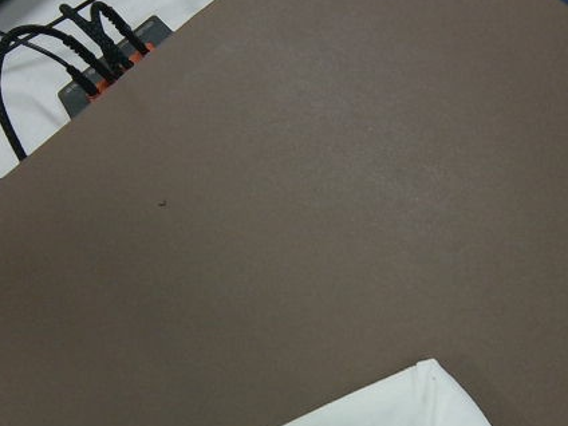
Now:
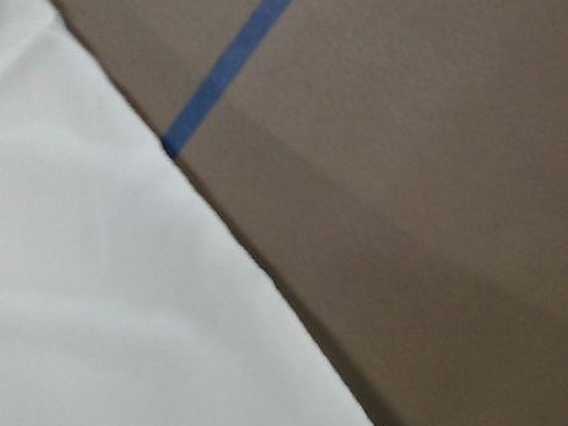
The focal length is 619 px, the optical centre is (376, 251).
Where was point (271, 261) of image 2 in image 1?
out of view
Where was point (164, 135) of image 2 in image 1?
out of view
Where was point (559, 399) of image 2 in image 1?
out of view
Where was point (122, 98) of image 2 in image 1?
out of view
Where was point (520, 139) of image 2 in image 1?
out of view
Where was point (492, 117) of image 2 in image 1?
out of view
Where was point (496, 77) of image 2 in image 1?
out of view
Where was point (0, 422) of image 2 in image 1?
out of view
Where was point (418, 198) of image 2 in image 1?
out of view
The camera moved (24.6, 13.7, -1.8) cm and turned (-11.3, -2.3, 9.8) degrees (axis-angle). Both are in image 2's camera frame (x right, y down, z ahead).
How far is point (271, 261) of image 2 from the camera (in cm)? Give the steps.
In image 1: out of view, so can't triangulate
Depth by eye ≈ 21.8 cm
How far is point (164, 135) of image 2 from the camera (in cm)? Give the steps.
In image 1: out of view, so can't triangulate
Depth by eye ≈ 23.4 cm
